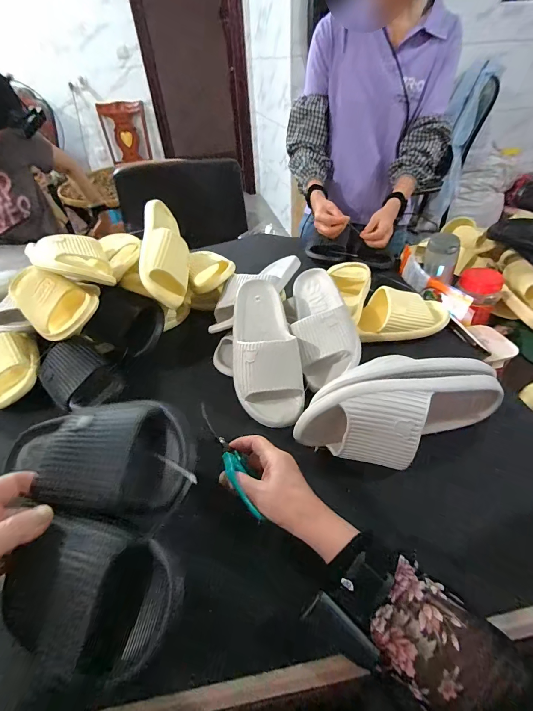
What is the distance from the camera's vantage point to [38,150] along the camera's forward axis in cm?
109.5

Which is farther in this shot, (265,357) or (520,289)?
(520,289)

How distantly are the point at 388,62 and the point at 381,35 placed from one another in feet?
0.190

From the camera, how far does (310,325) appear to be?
1.827 feet

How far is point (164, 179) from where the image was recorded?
1418 mm

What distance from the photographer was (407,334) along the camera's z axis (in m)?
0.627

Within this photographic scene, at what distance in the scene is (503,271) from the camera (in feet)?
3.113

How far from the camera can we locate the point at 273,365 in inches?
19.82

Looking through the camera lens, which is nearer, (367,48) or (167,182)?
(367,48)

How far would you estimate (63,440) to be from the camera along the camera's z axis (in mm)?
315

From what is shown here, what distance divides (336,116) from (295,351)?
813mm

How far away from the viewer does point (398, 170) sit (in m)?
0.930

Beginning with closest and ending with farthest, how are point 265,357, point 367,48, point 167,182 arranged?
point 265,357
point 367,48
point 167,182

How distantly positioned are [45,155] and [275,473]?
54.31 inches

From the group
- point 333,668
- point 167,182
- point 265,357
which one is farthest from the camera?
point 167,182

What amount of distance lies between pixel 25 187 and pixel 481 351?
4.664 ft

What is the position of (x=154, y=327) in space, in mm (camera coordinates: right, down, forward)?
(-201, -50, 590)

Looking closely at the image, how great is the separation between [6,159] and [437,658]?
1459mm

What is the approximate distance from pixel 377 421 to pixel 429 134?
34.36 inches

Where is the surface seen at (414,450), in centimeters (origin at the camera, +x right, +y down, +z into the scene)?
(18.3, 11.7, 40.6)

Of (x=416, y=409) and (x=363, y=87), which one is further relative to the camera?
(x=363, y=87)

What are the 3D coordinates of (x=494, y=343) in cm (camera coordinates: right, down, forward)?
(49.1, -2.5, 70.7)

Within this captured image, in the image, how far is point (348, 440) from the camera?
418mm
